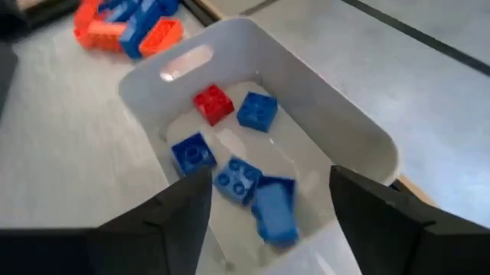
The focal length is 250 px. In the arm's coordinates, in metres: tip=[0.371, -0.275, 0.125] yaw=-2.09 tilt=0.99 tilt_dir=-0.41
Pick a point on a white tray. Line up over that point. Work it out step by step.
White tray: pixel (321, 84)
Where the gripper would land: (278, 231)
Gap right in the picture ≈ 0.041 m
Gap up in the picture ≈ 0.088 m
Picture right, in the arm's axes = (cos(yaw), sin(yaw)) = (cos(-2.09), sin(-2.09)) = (-0.496, -0.868)
Picture up, in the arm's axes = (-sin(yaw), cos(yaw)) = (0.868, -0.496)
Move = gap right × picture right + gap up × picture up = 0.041 × (-0.496, -0.868) + 0.088 × (0.868, -0.496) = (0.056, -0.079) m
Target = tip + move = (0.371, -0.275) + (0.056, -0.079) = (0.427, -0.354) m
Length of the move = √(0.056² + (-0.079)²) = 0.097 m
Already lined up (within 0.02 m)? 0.097 ≥ 0.02, so no
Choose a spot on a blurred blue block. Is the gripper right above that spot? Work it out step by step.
Blurred blue block: pixel (273, 213)
Where the gripper would land: (278, 231)
Gap right in the picture ≈ -0.002 m
Gap up in the picture ≈ 0.012 m
Picture right, in the arm's axes = (cos(yaw), sin(yaw)) = (cos(-2.09), sin(-2.09)) = (-0.496, -0.868)
Picture up, in the arm's axes = (-sin(yaw), cos(yaw)) = (0.868, -0.496)
Move = gap right × picture right + gap up × picture up = -0.002 × (-0.496, -0.868) + 0.012 × (0.868, -0.496) = (0.011, -0.004) m
Target = tip + move = (0.371, -0.275) + (0.011, -0.004) = (0.382, -0.279) m
Length of the move = √(0.011² + (-0.004)²) = 0.012 m
Lined up (within 0.02 m)? 0.012 < 0.02, so yes
